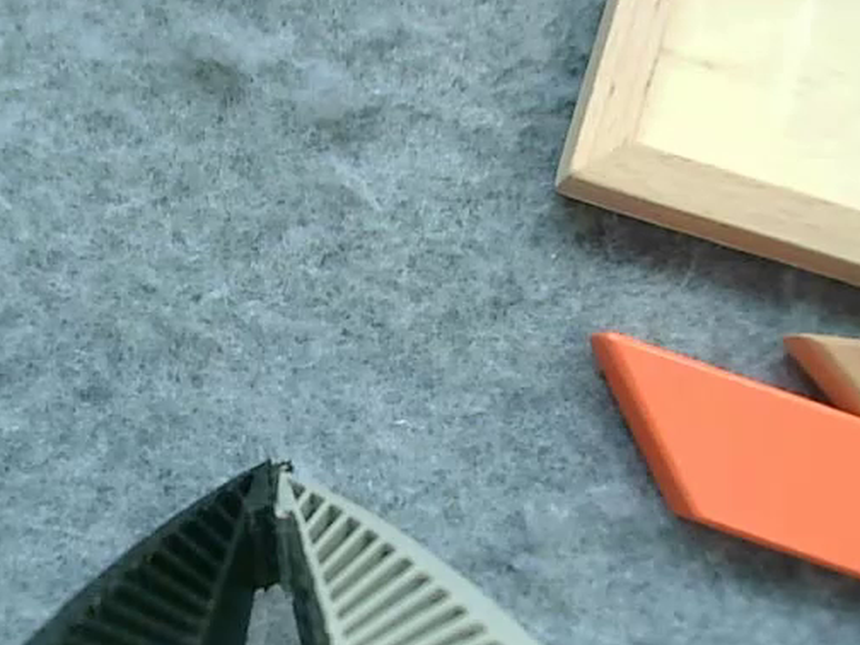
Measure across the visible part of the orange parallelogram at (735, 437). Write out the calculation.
Actual size ≈ 2.5 cm
Opposite edges: (705, 524), (755, 380)
Apparent size = √((755 - 705)² + (524 - 380)²) = 152 px
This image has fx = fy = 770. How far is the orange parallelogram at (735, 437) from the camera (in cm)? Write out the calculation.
Distance from the camera = focal length · actual size / apparent size = 770 · 2.5 / 152 = 12.7 cm
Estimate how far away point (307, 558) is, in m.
0.103
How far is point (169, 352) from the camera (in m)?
0.136
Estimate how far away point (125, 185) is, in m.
0.138
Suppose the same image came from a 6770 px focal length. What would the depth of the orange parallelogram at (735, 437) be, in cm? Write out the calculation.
Distance from the camera = focal length · actual size / apparent size = 6770 · 2.5 / 152 = 111.3 cm
